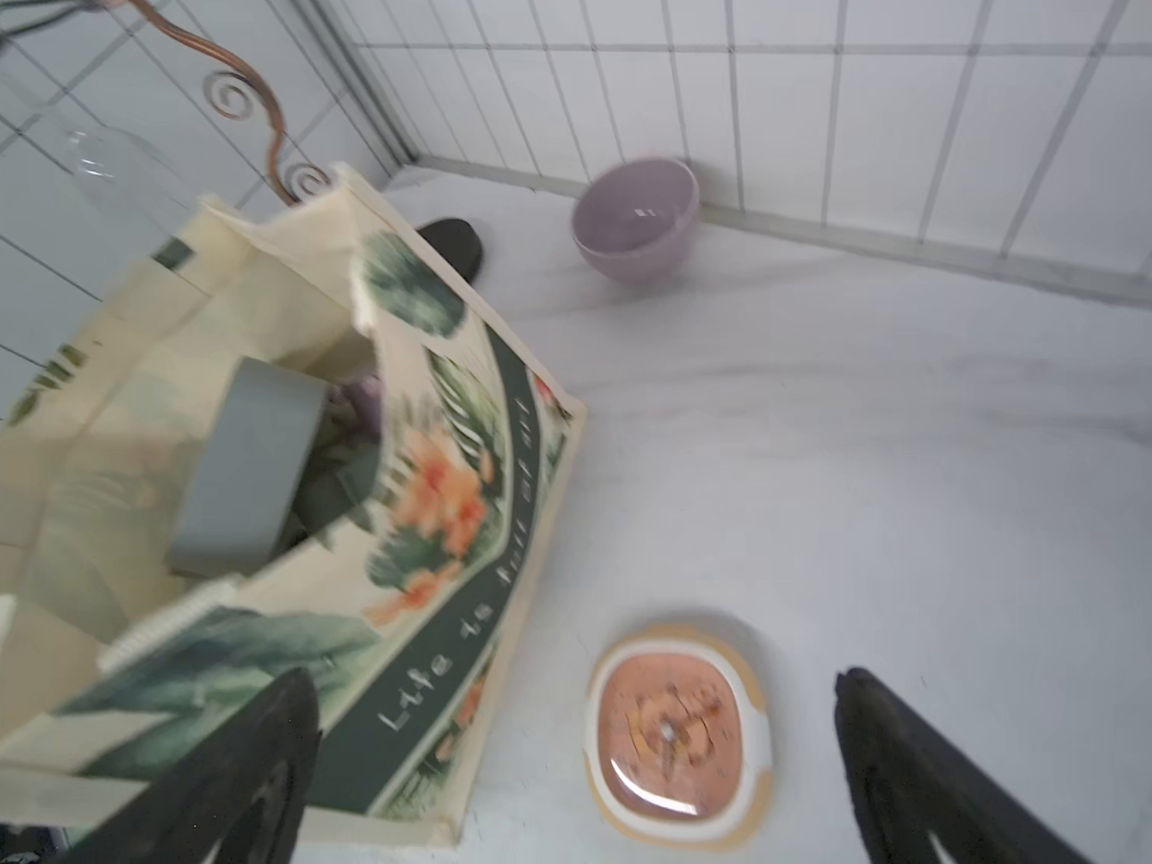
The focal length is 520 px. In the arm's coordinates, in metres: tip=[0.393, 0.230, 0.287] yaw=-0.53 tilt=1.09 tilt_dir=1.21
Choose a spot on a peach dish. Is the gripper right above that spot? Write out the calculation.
Peach dish: at (675, 727)
Where the gripper would land: (706, 752)
Error right in the picture ~ -0.016 m
Error up in the picture ~ 0.011 m
Picture right, in the arm's axes = (cos(yaw), sin(yaw)) = (cos(-0.53), sin(-0.53)) = (0.863, -0.506)
Picture up, in the arm's axes = (-sin(yaw), cos(yaw)) = (0.506, 0.863)
Move = error right * picture right + error up * picture up = -0.016 * (0.863, -0.506) + 0.011 * (0.506, 0.863) = (-0.008, 0.018) m
New position = tip + move = (0.393, 0.230) + (-0.008, 0.018) = (0.385, 0.248) m
Length of the move = sqrt((-0.008)**2 + 0.018**2) = 0.01970 m
Lined up (within 0.02 m)? 0.01970 < 0.02, so yes
